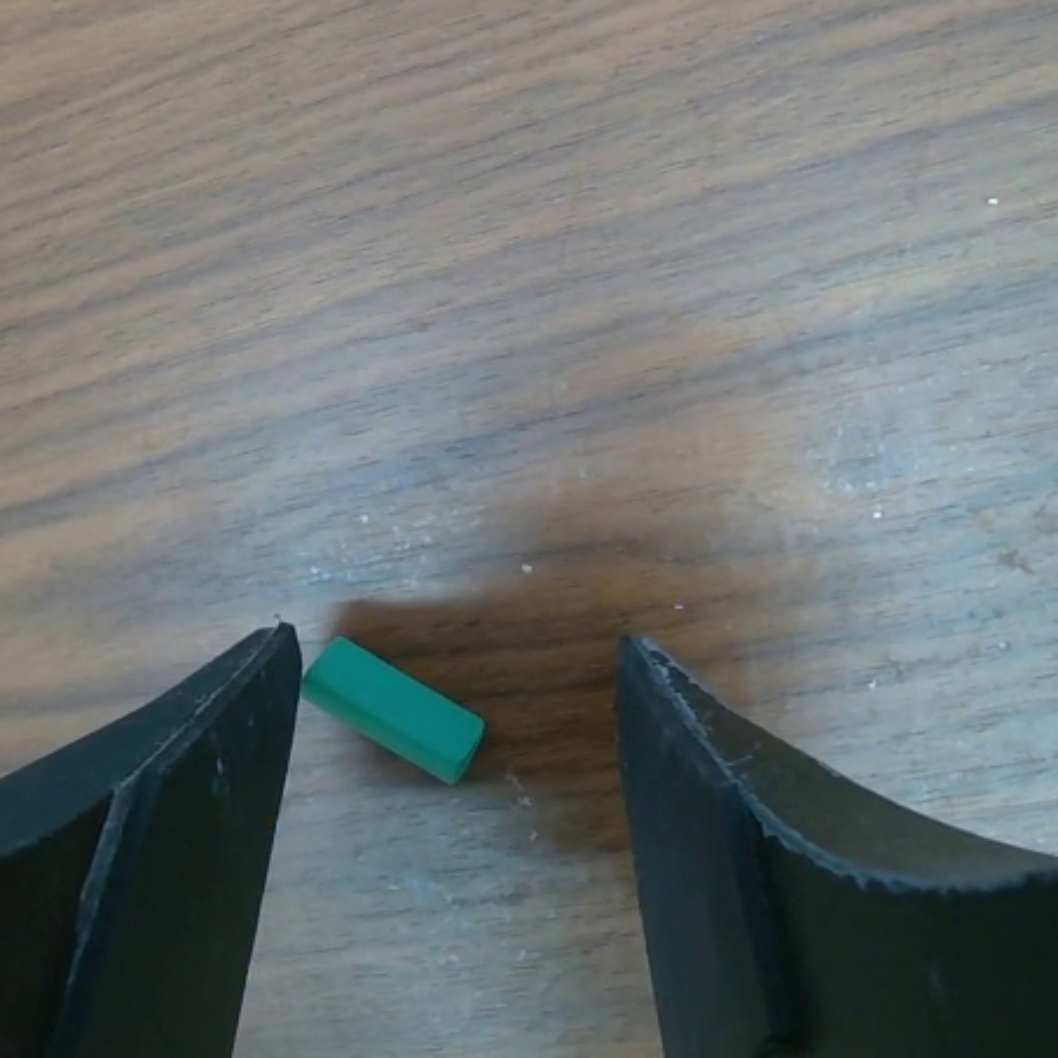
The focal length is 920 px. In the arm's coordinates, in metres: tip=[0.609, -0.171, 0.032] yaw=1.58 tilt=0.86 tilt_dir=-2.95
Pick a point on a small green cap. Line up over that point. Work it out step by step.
Small green cap: at (394, 710)
Where the gripper would land: (464, 648)
Gap right in the picture ≈ -0.009 m
Gap up in the picture ≈ -0.009 m
Picture right, in the arm's axes = (cos(yaw), sin(yaw)) = (cos(1.58), sin(1.58)) = (-0.009, 1.000)
Picture up, in the arm's axes = (-sin(yaw), cos(yaw)) = (-1.000, -0.009)
Move = gap right × picture right + gap up × picture up = -0.009 × (-0.009, 1.000) + (-0.009) × (-1.000, -0.009) = (0.009, -0.009) m
Goal = tip + move = (0.609, -0.171) + (0.009, -0.009) = (0.618, -0.180) m
Length of the move = √(0.009² + (-0.009)²) = 0.013 m
Lined up already (within 0.02 m)? 0.013 < 0.02, so yes
